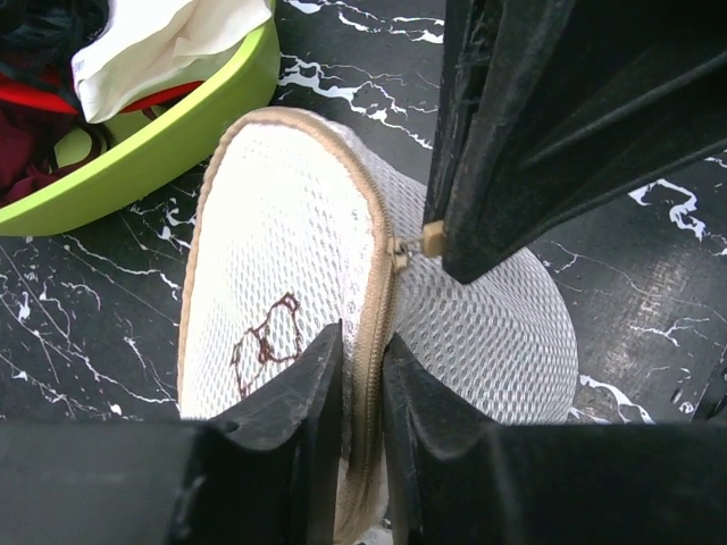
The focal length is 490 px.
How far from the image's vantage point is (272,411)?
0.272 ft

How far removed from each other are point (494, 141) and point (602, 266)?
213 mm

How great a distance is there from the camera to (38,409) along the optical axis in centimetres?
34.1

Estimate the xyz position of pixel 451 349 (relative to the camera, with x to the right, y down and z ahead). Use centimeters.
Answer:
(2.8, 2.4, 15.5)

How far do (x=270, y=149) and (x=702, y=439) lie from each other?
148 mm

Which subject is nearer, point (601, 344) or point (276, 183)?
point (276, 183)

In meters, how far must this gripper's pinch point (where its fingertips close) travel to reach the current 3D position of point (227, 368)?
0.06

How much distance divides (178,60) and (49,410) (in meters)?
0.25

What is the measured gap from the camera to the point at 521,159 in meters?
0.11

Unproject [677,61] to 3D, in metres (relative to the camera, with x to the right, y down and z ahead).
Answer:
(0.062, -0.042, 0.096)

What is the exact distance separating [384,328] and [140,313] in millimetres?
265

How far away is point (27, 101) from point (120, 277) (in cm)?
12.3

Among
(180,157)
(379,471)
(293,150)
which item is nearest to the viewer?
(379,471)

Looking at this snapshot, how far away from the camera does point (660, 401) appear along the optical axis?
26.2cm

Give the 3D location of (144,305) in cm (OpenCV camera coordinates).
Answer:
(-15.1, 2.3, 33.9)

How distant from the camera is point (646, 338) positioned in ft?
0.88

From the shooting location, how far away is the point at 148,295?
340mm

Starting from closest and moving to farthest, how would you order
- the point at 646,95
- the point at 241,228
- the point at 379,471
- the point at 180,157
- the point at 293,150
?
the point at 646,95 → the point at 379,471 → the point at 293,150 → the point at 241,228 → the point at 180,157

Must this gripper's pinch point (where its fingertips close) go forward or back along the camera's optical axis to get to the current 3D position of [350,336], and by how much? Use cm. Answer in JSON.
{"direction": "back", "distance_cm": 1.9}

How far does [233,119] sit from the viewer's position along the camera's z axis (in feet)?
1.03

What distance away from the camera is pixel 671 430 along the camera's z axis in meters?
0.03

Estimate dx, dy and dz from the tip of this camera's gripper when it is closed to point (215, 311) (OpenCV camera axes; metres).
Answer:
(-0.055, -0.005, 0.036)

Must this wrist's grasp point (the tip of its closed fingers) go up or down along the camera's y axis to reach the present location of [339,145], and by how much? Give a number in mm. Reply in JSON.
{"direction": "up", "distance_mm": 56}

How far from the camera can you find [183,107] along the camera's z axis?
0.878ft

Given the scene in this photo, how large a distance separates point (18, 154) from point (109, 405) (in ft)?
0.63

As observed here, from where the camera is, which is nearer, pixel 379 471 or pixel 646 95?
pixel 646 95

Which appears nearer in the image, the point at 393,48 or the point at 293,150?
the point at 293,150
